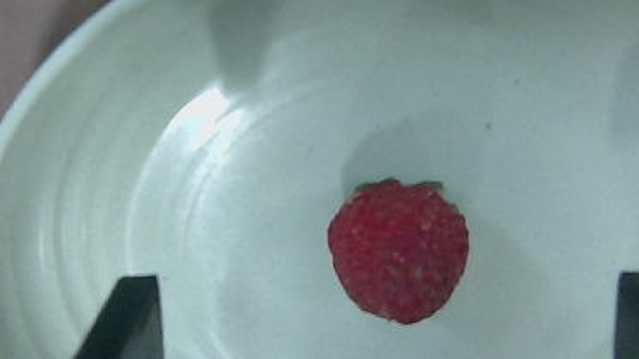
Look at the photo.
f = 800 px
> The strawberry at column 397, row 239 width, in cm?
3.0 centimetres
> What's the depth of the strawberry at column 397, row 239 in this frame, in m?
0.168 metres
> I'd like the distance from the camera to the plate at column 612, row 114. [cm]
17.5 centimetres
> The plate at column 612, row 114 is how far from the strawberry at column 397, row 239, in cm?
5.4 centimetres
